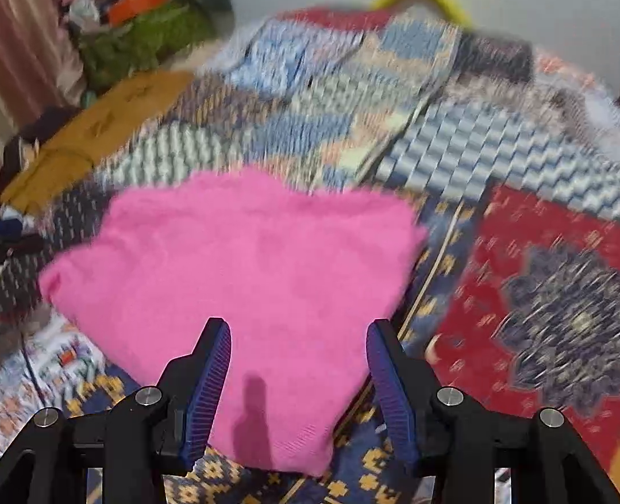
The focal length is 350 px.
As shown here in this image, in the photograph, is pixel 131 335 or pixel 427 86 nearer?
pixel 131 335

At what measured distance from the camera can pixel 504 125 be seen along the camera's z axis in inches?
11.49

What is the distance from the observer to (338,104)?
0.463 metres

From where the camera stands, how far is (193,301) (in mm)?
180

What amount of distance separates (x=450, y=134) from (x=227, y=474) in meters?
0.306

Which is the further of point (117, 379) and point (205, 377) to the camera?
point (117, 379)

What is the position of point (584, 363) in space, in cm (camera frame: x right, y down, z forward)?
(16.8, 6.9, 16.1)

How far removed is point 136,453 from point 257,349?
0.100 m

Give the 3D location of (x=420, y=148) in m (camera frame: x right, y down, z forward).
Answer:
(0.094, -0.087, 0.281)

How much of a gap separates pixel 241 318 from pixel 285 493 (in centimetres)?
8.9

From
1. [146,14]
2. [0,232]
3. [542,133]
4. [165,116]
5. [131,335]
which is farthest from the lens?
[146,14]

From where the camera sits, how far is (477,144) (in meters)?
0.278

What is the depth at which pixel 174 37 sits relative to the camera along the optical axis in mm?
1281

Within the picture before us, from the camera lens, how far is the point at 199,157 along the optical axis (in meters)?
0.506

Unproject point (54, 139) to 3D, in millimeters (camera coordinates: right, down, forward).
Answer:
(-632, -278, 682)

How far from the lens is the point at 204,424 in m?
0.079

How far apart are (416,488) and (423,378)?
10.0cm

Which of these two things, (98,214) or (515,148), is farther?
(98,214)

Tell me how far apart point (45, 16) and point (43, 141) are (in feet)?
3.438

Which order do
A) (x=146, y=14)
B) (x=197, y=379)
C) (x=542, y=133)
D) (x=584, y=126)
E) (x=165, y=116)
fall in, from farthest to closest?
1. (x=146, y=14)
2. (x=165, y=116)
3. (x=584, y=126)
4. (x=542, y=133)
5. (x=197, y=379)

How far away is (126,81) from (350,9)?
63.5 centimetres

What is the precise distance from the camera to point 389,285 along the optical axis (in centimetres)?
17.4

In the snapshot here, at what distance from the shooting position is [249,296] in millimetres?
179
